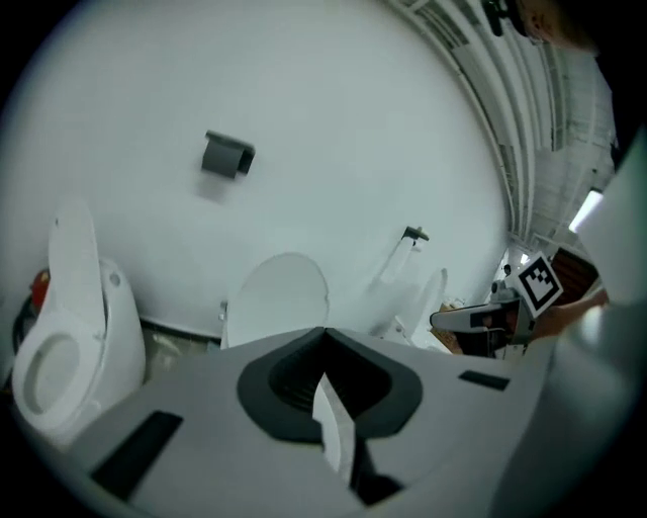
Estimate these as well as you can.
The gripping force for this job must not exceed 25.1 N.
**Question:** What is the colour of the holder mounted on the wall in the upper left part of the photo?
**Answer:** Dark grey

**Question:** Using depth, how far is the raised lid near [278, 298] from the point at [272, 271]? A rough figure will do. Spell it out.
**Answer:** one hundred one millimetres

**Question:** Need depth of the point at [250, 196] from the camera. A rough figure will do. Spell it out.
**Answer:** five hundred seventy millimetres

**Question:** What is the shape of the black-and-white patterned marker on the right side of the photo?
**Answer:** Square

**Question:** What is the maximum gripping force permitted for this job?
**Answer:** The maximum permitted gripping force is 25.1 N.

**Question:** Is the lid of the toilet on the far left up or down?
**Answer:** The lid of that toilet is up.

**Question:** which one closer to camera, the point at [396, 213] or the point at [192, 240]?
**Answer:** the point at [192, 240]

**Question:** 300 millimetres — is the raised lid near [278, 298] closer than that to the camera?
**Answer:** nope

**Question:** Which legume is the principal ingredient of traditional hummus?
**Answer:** Chickpeas

